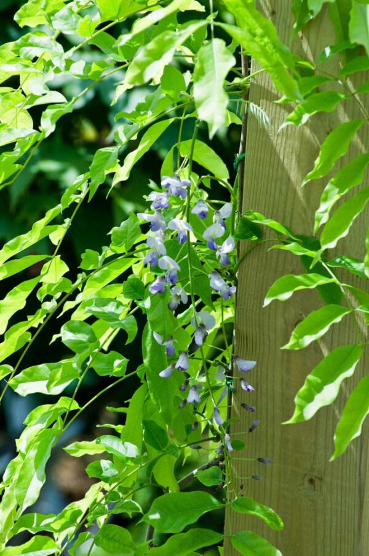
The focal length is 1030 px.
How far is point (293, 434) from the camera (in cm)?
75.3
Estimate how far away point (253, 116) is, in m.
0.751
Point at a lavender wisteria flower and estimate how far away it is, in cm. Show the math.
Position in the image: (202, 326)
Opposite edges: (197, 345), (206, 310)
Apparent span = sqrt((206 - 197)^2 + (345 - 310)^2) = 36 px
Real span: about 2.4 cm
Depth = focal length * real span / apparent span = 1030 * 2.4 / 36 = 68.7 cm
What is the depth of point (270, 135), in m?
0.746
